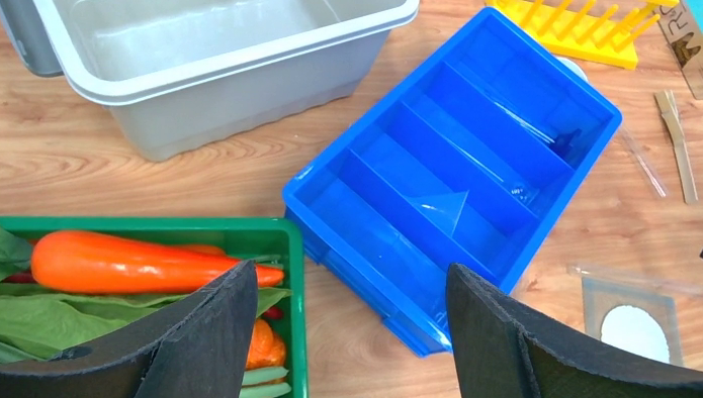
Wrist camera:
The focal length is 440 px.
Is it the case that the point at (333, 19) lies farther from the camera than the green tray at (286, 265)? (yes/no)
Yes.
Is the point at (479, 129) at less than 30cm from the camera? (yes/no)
No.
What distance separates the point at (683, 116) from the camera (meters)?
0.636m.
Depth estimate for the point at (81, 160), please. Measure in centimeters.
41.4cm.
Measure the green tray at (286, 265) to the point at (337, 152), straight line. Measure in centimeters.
10.6cm.
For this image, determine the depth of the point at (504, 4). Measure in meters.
0.613m.
